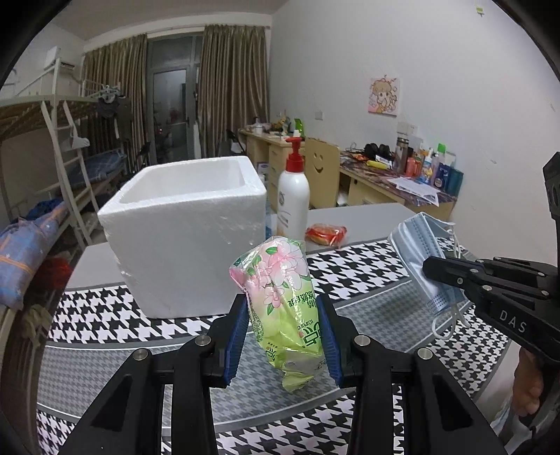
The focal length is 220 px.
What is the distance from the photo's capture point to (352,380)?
0.064 m

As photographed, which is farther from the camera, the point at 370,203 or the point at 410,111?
the point at 410,111

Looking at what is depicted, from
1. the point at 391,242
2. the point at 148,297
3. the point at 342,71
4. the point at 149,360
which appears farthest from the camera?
the point at 342,71

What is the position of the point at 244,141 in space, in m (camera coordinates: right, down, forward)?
(-0.547, -1.516, 2.922)

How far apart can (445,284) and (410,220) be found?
64 millimetres

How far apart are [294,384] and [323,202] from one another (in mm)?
1205

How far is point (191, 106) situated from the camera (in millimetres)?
2859

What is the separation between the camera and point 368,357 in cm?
6.7

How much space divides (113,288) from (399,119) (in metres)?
1.657

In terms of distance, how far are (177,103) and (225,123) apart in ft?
3.136

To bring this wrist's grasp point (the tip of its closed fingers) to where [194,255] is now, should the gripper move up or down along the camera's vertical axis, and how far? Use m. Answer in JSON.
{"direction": "up", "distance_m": 0.023}

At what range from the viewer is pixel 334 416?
0.516 ft

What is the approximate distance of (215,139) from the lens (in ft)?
10.328

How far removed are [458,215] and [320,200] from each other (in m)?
0.856

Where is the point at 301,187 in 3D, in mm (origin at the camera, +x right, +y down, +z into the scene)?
(29, -80, 301)

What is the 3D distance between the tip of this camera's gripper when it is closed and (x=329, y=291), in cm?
19.6

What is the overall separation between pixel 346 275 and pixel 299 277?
0.247 meters

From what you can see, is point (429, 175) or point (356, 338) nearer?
point (356, 338)

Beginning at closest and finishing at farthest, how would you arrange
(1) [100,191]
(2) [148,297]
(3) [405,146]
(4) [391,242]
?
(4) [391,242] < (2) [148,297] < (3) [405,146] < (1) [100,191]

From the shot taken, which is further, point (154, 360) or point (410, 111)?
point (410, 111)

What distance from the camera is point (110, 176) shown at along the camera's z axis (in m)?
2.069

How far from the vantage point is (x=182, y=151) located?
3234 millimetres

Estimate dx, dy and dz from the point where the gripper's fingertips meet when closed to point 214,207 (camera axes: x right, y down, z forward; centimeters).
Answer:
(-5.9, -6.7, 5.1)

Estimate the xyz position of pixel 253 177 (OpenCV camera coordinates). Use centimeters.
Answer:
(-3.0, -7.1, 22.6)

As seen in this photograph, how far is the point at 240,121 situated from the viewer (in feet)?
10.383

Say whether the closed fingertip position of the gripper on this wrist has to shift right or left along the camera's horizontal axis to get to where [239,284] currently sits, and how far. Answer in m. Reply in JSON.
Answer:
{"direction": "left", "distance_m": 0.024}

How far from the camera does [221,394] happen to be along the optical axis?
173mm
